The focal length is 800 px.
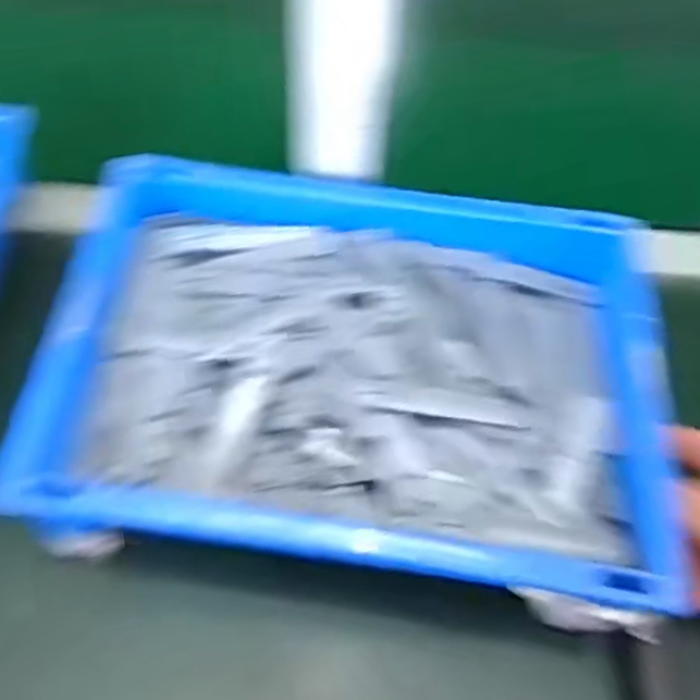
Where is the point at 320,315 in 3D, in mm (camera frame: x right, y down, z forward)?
(-17, -21, 443)

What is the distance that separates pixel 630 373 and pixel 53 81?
22.93 inches

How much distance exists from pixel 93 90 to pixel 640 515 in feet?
1.939

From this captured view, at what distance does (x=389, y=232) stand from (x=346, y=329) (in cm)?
8.2

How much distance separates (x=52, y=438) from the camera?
0.403 meters

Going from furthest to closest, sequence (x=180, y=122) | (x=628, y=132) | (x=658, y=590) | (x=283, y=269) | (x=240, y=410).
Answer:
1. (x=628, y=132)
2. (x=180, y=122)
3. (x=283, y=269)
4. (x=240, y=410)
5. (x=658, y=590)

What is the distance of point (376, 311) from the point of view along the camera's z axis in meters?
0.441

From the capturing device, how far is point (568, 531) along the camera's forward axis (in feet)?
1.361

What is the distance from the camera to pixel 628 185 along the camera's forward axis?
3.103 feet

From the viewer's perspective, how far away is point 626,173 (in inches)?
37.04

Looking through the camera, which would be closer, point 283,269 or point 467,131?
point 283,269

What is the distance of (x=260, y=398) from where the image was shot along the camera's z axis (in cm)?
42.1

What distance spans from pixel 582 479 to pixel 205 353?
20.5cm

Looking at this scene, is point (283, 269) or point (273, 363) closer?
point (273, 363)

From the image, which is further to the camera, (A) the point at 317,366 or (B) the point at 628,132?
(B) the point at 628,132

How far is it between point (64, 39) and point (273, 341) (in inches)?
17.85

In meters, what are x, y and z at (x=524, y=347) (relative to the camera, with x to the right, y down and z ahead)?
(0.095, -0.003, 0.451)

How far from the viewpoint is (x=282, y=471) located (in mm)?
419

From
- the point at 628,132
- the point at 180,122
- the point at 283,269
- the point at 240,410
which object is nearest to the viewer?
the point at 240,410

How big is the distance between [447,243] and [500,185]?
1.826ft

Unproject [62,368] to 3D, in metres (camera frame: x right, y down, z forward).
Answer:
(-0.151, 0.009, 0.417)

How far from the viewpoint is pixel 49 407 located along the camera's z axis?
40.6cm

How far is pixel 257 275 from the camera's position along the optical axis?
468mm
